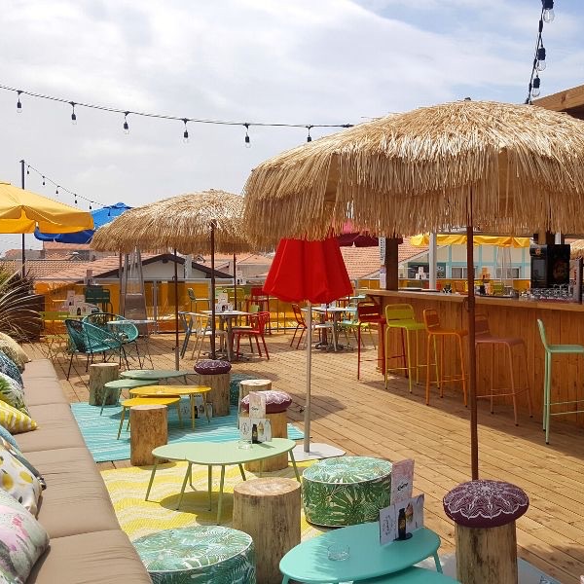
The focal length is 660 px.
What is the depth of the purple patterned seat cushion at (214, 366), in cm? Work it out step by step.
Edge pixels: (193, 367), (231, 367)
Actual size ≈ 36.1 cm
Apparent size = 231 − 193 = 38 px
Distance from the camera = focal length × actual size / apparent size = 660 × 36.1 / 38 = 627.0 cm
